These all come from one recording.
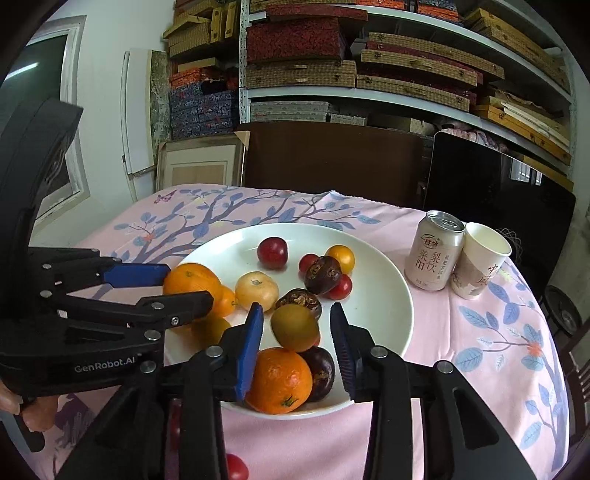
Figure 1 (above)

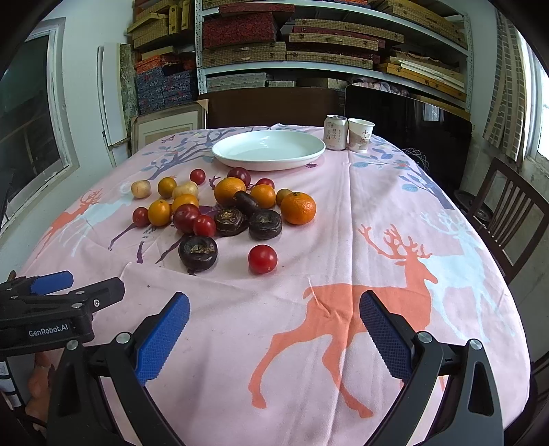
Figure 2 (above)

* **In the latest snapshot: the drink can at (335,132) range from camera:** 47.8 centimeters
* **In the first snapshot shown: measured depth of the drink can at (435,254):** 22.7 centimeters
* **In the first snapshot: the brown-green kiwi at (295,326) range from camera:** 12.1 centimeters
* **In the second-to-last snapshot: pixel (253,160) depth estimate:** 106.1 centimeters
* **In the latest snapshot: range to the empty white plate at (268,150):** 48.8 centimeters
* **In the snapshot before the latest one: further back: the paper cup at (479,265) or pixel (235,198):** pixel (235,198)
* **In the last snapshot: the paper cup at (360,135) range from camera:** 46.4 centimeters
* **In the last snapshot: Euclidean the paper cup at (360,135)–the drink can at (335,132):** 6.3 centimeters
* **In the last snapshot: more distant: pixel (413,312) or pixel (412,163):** pixel (412,163)
